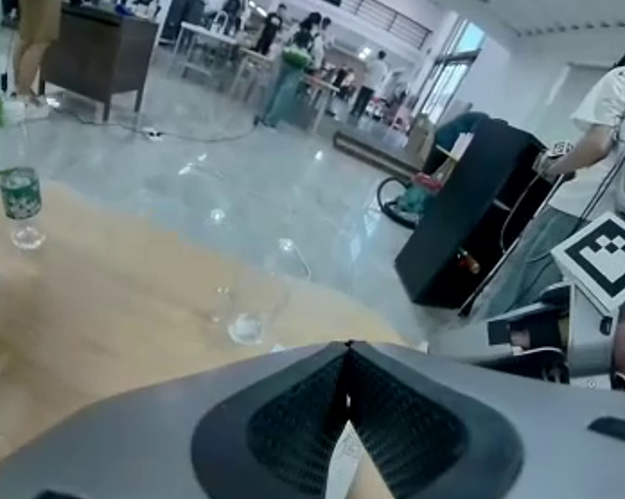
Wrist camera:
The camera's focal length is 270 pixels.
Question: How far does pixel x=546, y=67 lie from the point of view of this shot, in m? Roughly is fine.
Answer: About 2.3 metres

Question: What depth would a depth sensor at the camera report for pixel x=239, y=214, in m? Roughly is fine.
Answer: About 1.5 metres

Question: Give the depth of pixel x=449, y=151 relative to the camera. Give it in m. Roughly is fine.
Answer: About 2.6 metres

